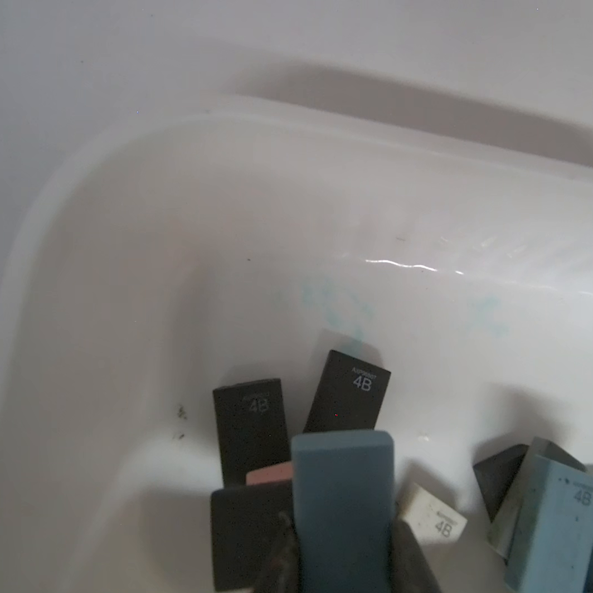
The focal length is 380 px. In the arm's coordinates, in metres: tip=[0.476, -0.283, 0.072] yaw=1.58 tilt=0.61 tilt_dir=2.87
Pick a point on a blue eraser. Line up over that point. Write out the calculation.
Blue eraser: pixel (344, 463)
Spot straight below the gripper: (340, 539)
Gap right in the picture ≈ -0.001 m
Gap up in the picture ≈ 0.019 m
Picture right, in the arm's axes = (cos(yaw), sin(yaw)) = (cos(1.58), sin(1.58)) = (-0.009, 1.000)
Picture up, in the arm's axes = (-sin(yaw), cos(yaw)) = (-1.000, -0.009)
Move = gap right × picture right + gap up × picture up = -0.001 × (-0.009, 1.000) + 0.019 × (-1.000, -0.009) = (-0.019, -0.001) m
Goal = tip + move = (0.476, -0.283) + (-0.019, -0.001) = (0.457, -0.284) m
Distance to move = √((-0.019)² + (-0.001)²) = 0.019 m
Lined up to begin with (within 0.02 m)? 0.019 < 0.02, so yes
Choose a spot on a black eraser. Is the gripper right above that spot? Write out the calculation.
Black eraser: pixel (243, 509)
Spot straight below the gripper: (340, 539)
Gap right in the picture ≈ -0.025 m
Gap up in the picture ≈ 0.002 m
Picture right, in the arm's axes = (cos(yaw), sin(yaw)) = (cos(1.58), sin(1.58)) = (-0.009, 1.000)
Picture up, in the arm's axes = (-sin(yaw), cos(yaw)) = (-1.000, -0.009)
Move = gap right × picture right + gap up × picture up = -0.025 × (-0.009, 1.000) + 0.002 × (-1.000, -0.009) = (-0.002, -0.025) m
Goal = tip + move = (0.476, -0.283) + (-0.002, -0.025) = (0.474, -0.308) m
Distance to move = √((-0.002)² + (-0.025)²) = 0.025 m
Lined up (within 0.02 m)? 0.025 ≥ 0.02, so no
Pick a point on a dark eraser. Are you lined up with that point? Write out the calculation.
Dark eraser: pixel (351, 388)
Spot straight below the gripper: (340, 539)
Gap right in the picture ≈ 0.013 m
Gap up in the picture ≈ 0.034 m
Picture right, in the arm's axes = (cos(yaw), sin(yaw)) = (cos(1.58), sin(1.58)) = (-0.009, 1.000)
Picture up, in the arm's axes = (-sin(yaw), cos(yaw)) = (-1.000, -0.009)
Move = gap right × picture right + gap up × picture up = 0.013 × (-0.009, 1.000) + 0.034 × (-1.000, -0.009) = (-0.034, 0.013) m
Goal = tip + move = (0.476, -0.283) + (-0.034, 0.013) = (0.442, -0.270) m
Distance to move = √((-0.034)² + 0.013²) = 0.036 m
Lined up (within 0.02 m)? 0.036 ≥ 0.02, so no
